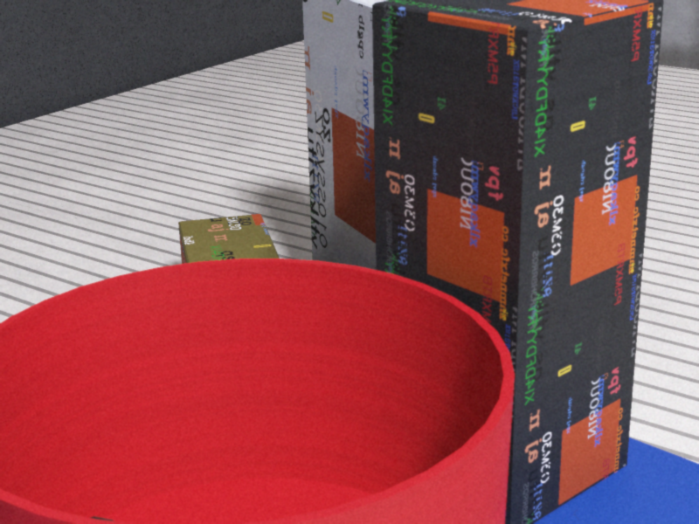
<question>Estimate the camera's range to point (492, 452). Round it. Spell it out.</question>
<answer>thirty-one centimetres</answer>
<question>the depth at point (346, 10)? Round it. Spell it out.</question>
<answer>fifty-three centimetres</answer>
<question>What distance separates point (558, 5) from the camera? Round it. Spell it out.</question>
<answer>thirty-nine centimetres</answer>
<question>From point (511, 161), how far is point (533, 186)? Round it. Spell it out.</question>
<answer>one centimetre</answer>
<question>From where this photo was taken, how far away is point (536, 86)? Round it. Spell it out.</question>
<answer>thirty-six centimetres</answer>
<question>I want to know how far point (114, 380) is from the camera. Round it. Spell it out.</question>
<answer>forty-two centimetres</answer>
